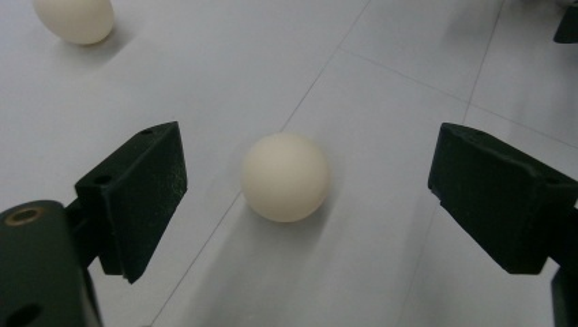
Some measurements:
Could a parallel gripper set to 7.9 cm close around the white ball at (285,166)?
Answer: yes
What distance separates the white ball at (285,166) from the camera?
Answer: 11.8 cm
